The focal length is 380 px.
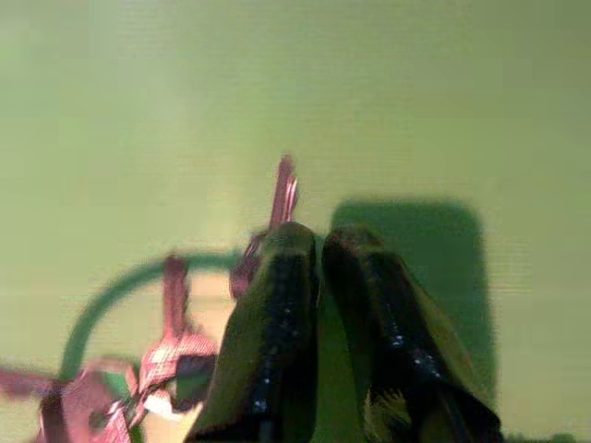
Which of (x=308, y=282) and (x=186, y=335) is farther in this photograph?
(x=186, y=335)

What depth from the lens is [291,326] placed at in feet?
0.204

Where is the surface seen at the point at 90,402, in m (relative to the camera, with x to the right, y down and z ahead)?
(-0.058, 0.052, 0.105)

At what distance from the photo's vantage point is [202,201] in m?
0.117

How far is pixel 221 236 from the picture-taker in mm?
113

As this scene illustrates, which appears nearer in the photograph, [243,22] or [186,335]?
[186,335]

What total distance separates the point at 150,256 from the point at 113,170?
33 millimetres

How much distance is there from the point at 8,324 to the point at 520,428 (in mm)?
144

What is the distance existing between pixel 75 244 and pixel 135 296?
2.7cm

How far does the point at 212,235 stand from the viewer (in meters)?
0.113

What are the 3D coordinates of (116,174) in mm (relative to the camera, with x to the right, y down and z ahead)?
(-59, -14, 122)

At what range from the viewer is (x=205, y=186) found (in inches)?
4.66

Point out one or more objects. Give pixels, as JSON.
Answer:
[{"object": "green ring", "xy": [121, 287]}]

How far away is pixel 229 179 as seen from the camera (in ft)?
0.390

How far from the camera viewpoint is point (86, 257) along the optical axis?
114 mm

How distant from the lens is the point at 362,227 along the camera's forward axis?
0.108 metres

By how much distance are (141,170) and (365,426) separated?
0.099 m

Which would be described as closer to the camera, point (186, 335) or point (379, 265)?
point (379, 265)
